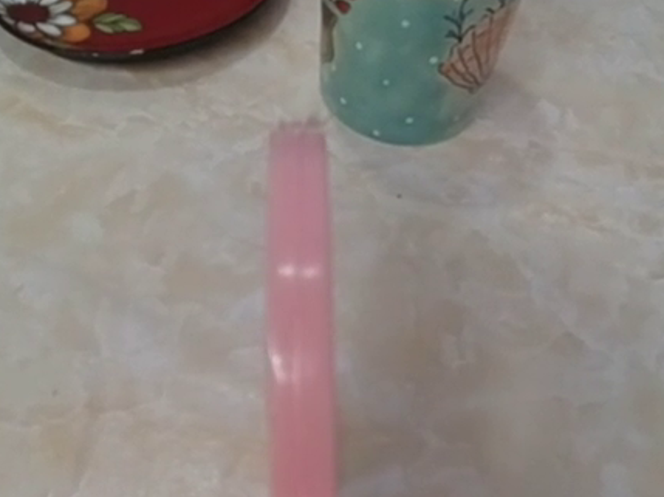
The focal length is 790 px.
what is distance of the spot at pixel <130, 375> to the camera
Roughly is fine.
27cm or so.
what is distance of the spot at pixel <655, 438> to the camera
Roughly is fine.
28cm or so.
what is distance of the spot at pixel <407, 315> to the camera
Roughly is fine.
30cm or so.
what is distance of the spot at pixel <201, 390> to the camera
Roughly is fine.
27cm or so.
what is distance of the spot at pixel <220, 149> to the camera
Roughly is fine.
34cm or so.
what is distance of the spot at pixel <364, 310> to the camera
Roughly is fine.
30cm or so.
